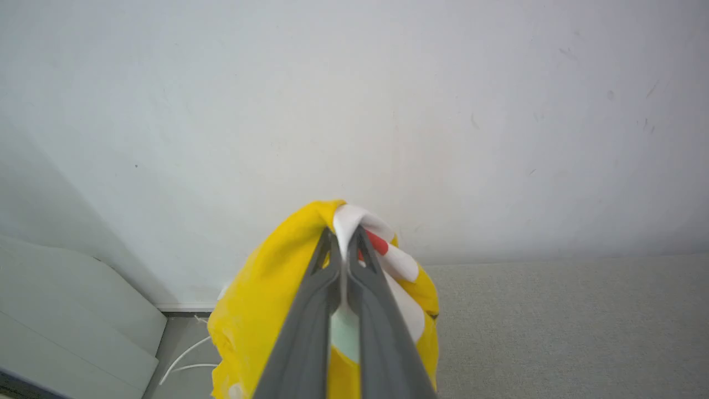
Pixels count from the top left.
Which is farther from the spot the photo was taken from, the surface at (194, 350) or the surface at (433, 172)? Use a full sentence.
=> Given the surface at (194, 350) and the surface at (433, 172), the farther one from the lens is the surface at (194, 350).
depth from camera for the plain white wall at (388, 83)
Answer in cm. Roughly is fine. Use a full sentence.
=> The picture puts the plain white wall at (388, 83) at a depth of 42 cm.
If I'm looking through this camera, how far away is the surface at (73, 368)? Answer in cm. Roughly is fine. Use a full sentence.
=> From where the picture was taken, the surface at (73, 368) is about 56 cm away.
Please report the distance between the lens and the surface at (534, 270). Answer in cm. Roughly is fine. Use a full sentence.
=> From the viewpoint of this photo, the surface at (534, 270) is 47 cm away.
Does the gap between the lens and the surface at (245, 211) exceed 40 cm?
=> Yes.
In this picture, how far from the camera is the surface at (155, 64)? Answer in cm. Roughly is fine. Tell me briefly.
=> The camera depth at the surface at (155, 64) is 43 cm.
